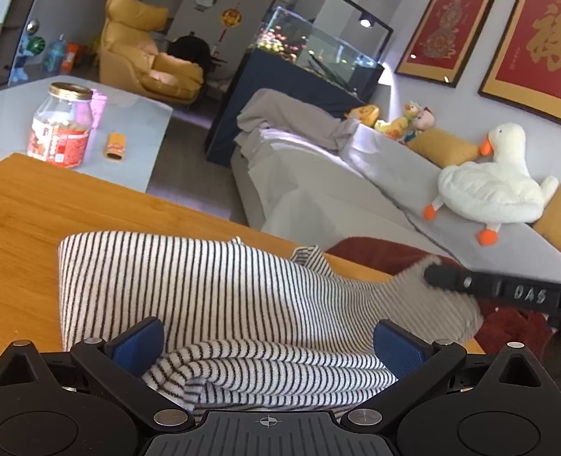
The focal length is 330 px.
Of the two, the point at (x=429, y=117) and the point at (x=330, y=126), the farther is the point at (x=330, y=126).
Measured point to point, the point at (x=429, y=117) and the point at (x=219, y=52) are 421 cm apart.
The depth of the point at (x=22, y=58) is 199 cm.
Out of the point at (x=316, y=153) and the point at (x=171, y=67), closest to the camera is the point at (x=316, y=153).
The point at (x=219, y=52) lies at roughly 481 cm from the camera.
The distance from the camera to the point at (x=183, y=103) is 221 cm.
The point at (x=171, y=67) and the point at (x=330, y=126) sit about 125 cm from each other.
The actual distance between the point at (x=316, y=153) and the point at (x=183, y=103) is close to 119 cm.
